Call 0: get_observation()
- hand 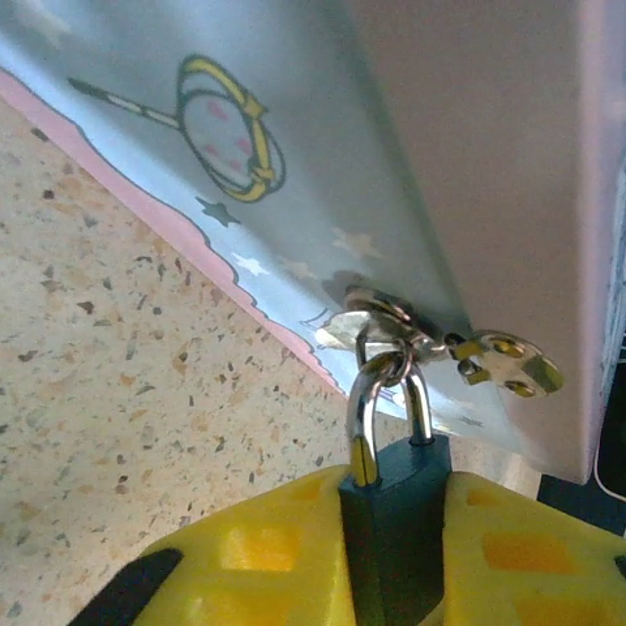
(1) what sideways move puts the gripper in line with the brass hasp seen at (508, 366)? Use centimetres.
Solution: Best guess: 1.8 centimetres to the right.
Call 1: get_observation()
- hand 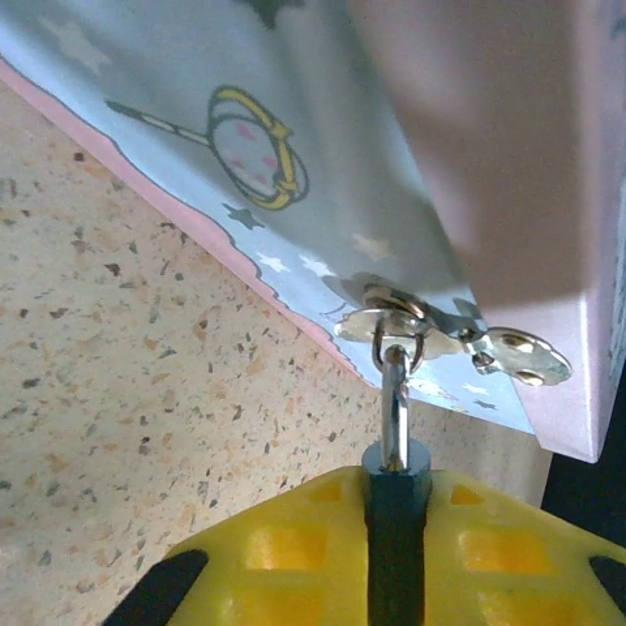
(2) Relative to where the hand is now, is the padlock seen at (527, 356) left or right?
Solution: The answer is right.
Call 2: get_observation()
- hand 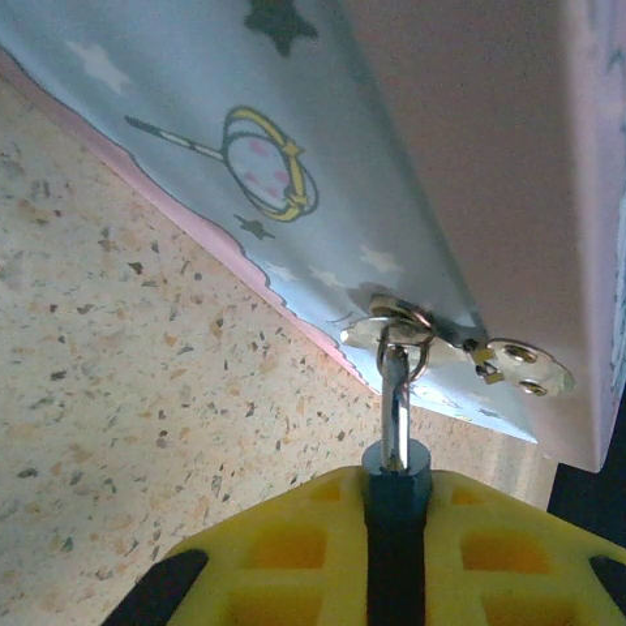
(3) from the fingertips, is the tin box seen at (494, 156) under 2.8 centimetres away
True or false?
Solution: False
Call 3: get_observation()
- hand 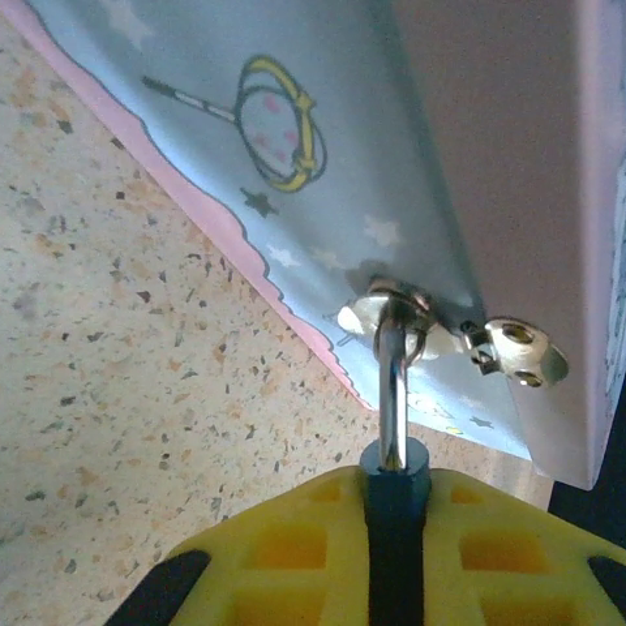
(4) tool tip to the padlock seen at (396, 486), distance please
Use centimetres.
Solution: I estimate 2.3 centimetres.
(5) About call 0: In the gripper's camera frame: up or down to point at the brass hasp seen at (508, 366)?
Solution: The answer is up.
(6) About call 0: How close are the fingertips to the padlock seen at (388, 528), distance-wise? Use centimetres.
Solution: approx 1.5 centimetres
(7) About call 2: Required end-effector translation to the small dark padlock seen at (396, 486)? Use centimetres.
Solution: Estimate: 0.0 centimetres to the right, 1.7 centimetres up and 1.3 centimetres back.
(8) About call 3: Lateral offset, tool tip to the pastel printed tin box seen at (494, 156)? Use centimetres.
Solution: Something like 0.9 centimetres to the right.
